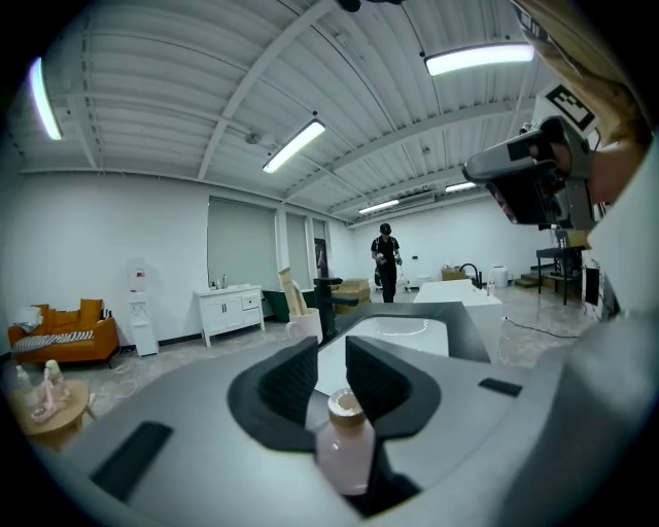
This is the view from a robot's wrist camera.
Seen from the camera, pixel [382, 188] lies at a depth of 3.60 metres.
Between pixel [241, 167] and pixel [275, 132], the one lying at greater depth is pixel [241, 167].
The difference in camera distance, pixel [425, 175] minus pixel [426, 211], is -1.28 metres.
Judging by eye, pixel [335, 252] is 4.70 metres from the camera.
